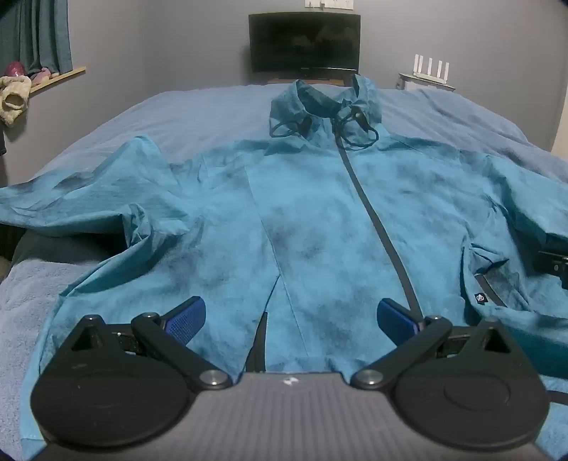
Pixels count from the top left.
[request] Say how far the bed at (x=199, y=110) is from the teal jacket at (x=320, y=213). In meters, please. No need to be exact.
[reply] 0.64 meters.
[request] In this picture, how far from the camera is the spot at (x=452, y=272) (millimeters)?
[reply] 307 millimeters.
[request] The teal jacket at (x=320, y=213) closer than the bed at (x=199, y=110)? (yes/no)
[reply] Yes.
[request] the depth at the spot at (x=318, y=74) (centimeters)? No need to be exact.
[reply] 166 centimeters.
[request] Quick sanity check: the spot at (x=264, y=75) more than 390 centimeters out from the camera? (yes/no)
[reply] No.
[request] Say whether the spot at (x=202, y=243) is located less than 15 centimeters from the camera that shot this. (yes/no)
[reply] No.
